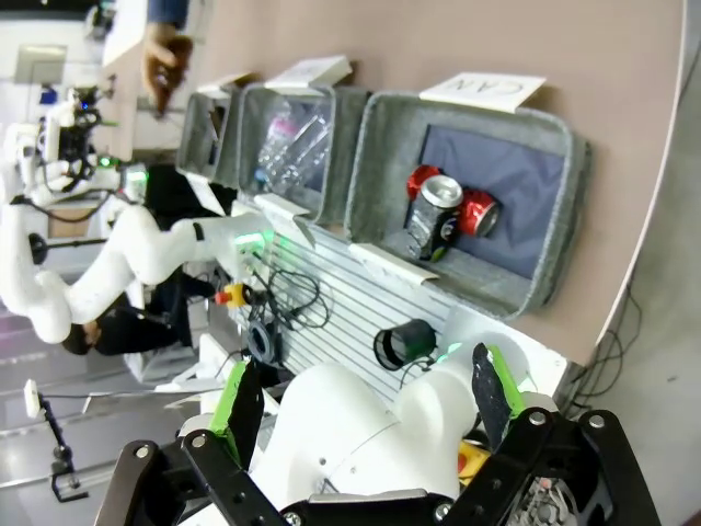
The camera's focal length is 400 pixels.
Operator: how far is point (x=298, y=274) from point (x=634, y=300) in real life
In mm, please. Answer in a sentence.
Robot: Point (x=634, y=300) and point (x=298, y=274) sit about 1114 millimeters from each other.
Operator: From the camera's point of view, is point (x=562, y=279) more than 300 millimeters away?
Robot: Yes.
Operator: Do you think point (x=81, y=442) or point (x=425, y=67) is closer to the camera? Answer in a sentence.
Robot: Comparing how far point (x=81, y=442) and point (x=425, y=67) are from the camera, the nearer is point (x=425, y=67).
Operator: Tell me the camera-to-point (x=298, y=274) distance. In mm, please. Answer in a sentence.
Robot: The camera is separated from point (x=298, y=274) by 1044 millimeters.
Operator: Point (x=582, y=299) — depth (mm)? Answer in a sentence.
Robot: In this image, the depth of point (x=582, y=299) is roughly 434 millimeters.
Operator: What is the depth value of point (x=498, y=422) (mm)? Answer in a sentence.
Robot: In this image, the depth of point (x=498, y=422) is roughly 112 millimeters.
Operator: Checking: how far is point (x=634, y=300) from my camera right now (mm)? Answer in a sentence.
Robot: The estimated depth of point (x=634, y=300) from the camera is 1121 millimeters.
